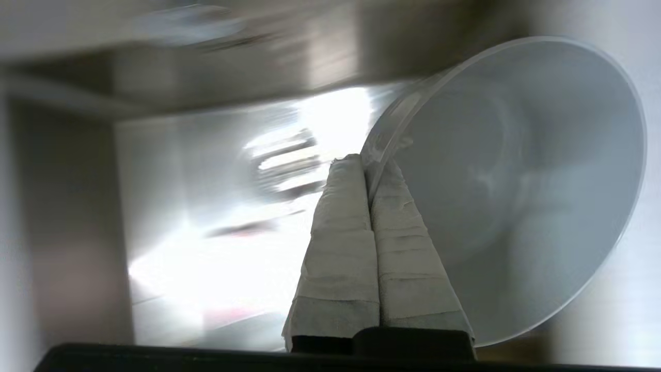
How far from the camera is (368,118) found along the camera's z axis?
18.10 inches

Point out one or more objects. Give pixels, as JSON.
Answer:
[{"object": "pale blue bowl", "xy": [516, 191]}]
